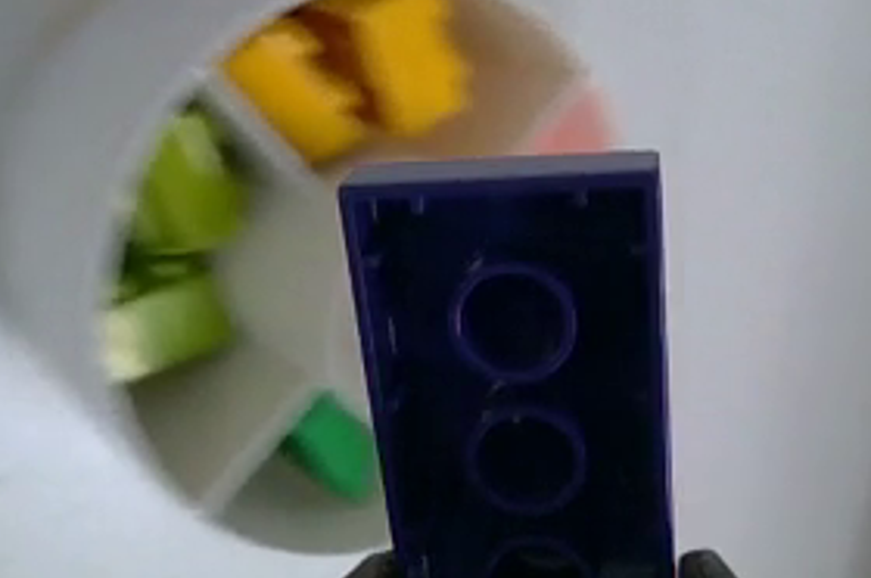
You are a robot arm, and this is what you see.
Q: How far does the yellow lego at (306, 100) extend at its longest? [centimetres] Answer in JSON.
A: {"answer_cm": 3.4}
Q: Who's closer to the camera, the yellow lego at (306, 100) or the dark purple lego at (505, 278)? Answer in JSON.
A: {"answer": "dark purple lego"}
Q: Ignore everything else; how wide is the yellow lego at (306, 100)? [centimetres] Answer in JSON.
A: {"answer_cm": 1.9}
